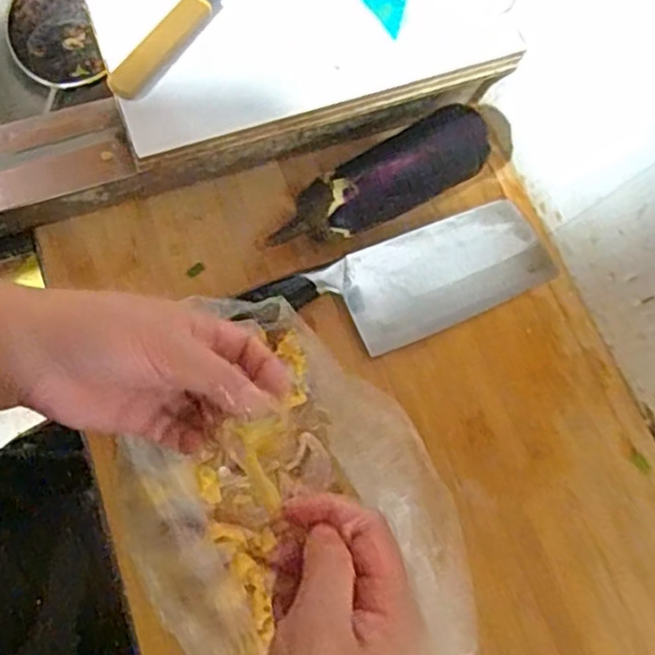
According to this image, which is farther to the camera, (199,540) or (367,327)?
(367,327)

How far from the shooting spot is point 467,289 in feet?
1.850

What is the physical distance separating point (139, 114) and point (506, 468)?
1.180 ft

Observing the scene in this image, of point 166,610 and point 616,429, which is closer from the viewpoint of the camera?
point 166,610

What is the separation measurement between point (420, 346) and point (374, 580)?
0.810 ft

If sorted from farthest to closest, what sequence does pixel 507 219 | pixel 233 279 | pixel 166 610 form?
pixel 507 219 → pixel 233 279 → pixel 166 610

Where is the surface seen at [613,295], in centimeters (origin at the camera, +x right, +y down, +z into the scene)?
(20.0, -2.7, 54.4)

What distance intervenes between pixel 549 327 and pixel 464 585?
0.201 m

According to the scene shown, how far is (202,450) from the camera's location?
0.480 meters

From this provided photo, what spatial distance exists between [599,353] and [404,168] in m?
0.203

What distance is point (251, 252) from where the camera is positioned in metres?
0.540

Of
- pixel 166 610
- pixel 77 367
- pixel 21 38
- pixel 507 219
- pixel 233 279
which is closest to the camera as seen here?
pixel 77 367

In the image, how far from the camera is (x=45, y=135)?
47.9 centimetres

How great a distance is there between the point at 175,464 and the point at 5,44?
0.570m

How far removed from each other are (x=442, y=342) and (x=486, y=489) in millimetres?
105

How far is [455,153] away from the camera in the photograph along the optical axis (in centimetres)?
52.0

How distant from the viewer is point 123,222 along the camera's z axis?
20.88 inches

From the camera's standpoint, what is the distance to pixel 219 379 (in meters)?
0.334

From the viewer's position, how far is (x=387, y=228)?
557mm

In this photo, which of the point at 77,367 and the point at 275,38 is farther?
the point at 275,38

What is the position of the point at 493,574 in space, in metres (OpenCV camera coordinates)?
(0.106, 0.162, 0.525)

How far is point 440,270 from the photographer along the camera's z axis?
22.12 inches

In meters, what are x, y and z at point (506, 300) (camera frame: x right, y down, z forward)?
(0.134, -0.025, 0.569)
